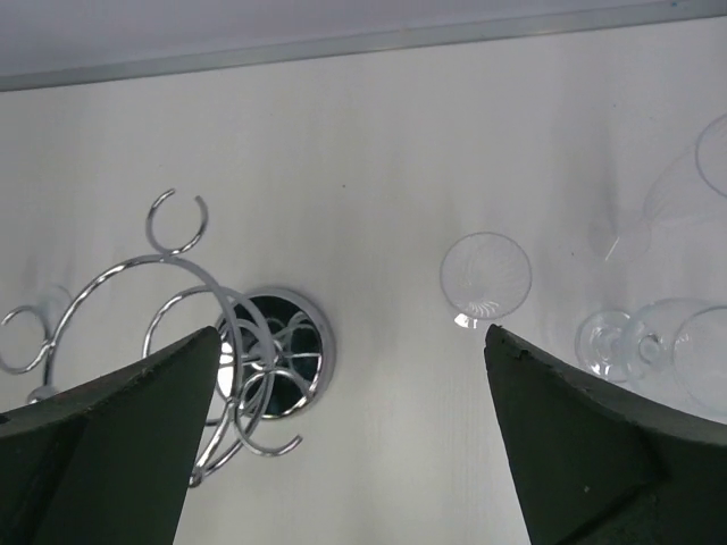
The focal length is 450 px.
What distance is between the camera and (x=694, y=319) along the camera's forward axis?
0.426 metres

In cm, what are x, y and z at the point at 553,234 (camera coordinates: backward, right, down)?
(-46.1, 19.8, -4.3)

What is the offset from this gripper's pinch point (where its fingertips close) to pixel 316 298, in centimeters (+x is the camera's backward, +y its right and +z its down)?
(-35.5, -4.9, 0.5)

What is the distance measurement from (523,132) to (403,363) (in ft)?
0.925

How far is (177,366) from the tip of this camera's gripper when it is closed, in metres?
0.057

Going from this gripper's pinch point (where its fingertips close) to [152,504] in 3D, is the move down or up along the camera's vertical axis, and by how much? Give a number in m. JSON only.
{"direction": "down", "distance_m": 0.032}

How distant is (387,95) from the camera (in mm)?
518

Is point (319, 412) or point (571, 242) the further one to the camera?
point (319, 412)

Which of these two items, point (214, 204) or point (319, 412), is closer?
point (319, 412)

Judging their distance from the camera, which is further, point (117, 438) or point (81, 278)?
point (81, 278)

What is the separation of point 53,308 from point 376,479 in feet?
1.511

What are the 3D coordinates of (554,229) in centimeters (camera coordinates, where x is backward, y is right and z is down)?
(-46.2, 19.9, -4.8)

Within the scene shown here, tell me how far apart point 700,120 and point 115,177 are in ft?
2.236

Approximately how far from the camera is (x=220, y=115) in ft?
1.838

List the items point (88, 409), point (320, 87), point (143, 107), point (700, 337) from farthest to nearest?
point (143, 107) → point (320, 87) → point (700, 337) → point (88, 409)

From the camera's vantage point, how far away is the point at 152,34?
55.0cm

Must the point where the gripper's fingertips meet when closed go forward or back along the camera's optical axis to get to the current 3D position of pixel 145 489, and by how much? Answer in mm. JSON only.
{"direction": "back", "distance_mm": 53}

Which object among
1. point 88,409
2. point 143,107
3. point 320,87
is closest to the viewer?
point 88,409

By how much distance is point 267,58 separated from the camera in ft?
1.838

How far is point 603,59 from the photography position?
18.66 inches

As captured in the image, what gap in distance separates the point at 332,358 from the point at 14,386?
0.432 metres

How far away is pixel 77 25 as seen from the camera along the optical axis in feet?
1.768

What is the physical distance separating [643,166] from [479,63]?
0.208 meters

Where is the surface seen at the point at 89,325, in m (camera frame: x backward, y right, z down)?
(-0.560, -0.348, 0.062)

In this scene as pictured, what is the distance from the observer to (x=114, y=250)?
0.567m

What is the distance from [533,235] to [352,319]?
0.212 m

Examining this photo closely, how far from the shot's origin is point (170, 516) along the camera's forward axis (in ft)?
0.360
